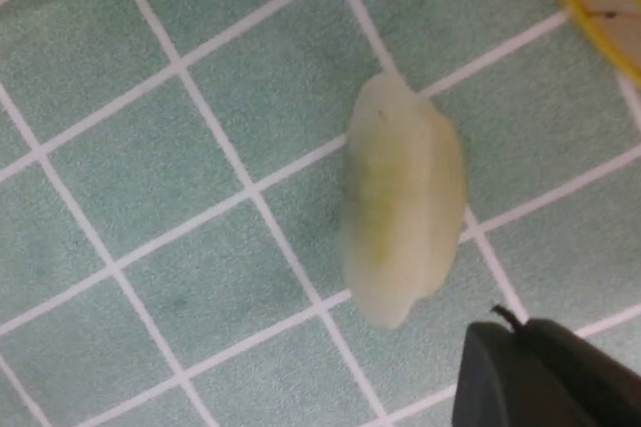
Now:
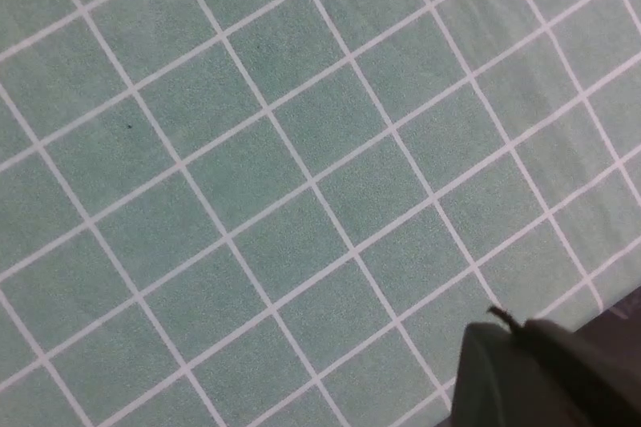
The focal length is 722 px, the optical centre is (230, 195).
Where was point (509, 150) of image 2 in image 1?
out of view
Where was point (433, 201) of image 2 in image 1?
out of view
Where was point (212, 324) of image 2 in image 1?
out of view
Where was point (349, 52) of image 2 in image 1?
out of view
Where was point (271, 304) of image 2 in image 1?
out of view
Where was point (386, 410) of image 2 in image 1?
out of view
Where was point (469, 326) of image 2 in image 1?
on the gripper
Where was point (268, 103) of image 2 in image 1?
out of view
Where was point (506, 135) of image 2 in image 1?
out of view
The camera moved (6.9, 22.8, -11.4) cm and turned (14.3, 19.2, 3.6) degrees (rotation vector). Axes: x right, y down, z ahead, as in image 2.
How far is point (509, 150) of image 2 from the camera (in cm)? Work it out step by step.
In image 1: out of view, so can't triangulate
Depth ~ 36.2 cm
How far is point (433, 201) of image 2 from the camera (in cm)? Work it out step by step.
In image 1: out of view, so can't triangulate
Depth ~ 35.5 cm
